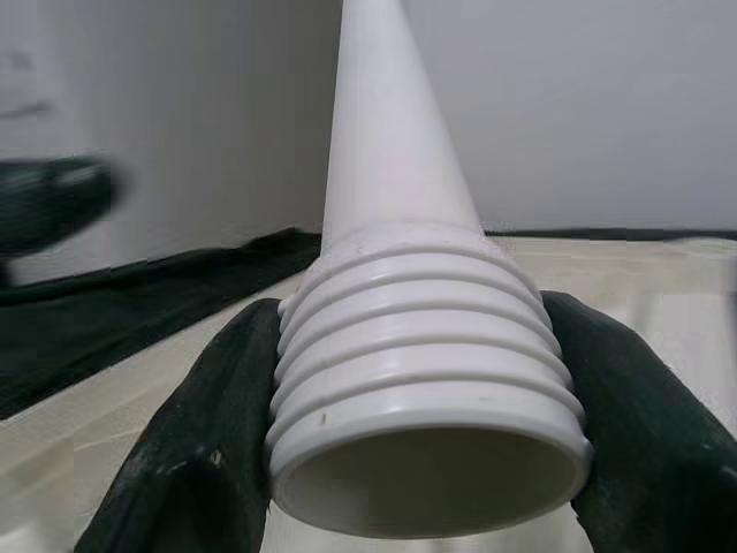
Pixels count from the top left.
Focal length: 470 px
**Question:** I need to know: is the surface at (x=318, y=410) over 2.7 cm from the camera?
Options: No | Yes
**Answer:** Yes

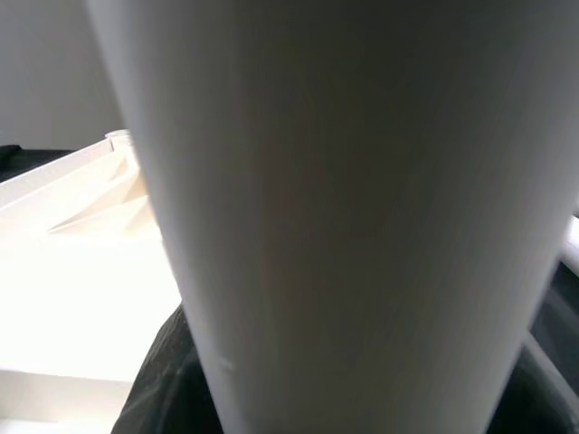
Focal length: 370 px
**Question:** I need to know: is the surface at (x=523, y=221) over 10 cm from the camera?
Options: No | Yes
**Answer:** No

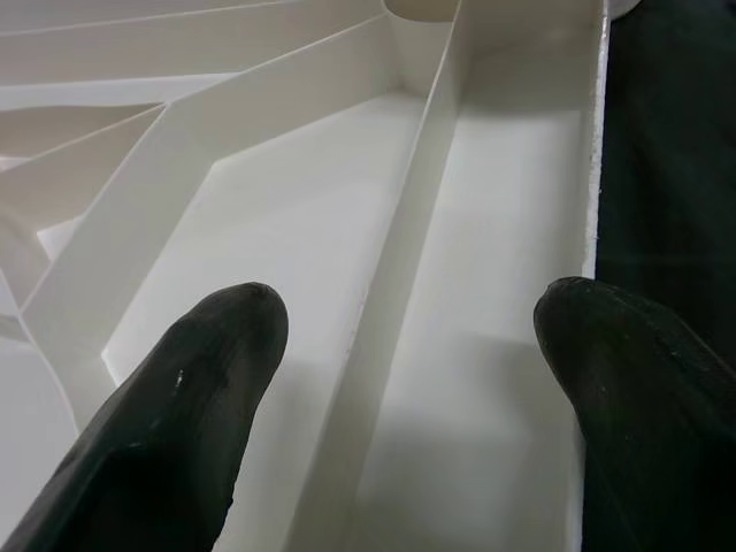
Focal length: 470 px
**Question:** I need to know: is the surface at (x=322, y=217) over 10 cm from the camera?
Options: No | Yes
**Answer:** Yes

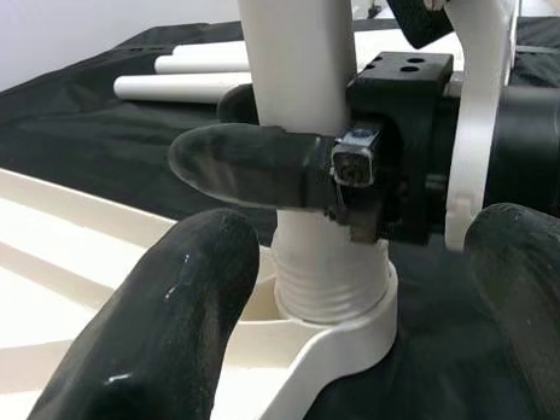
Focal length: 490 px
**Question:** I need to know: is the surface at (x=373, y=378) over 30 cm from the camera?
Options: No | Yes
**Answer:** No

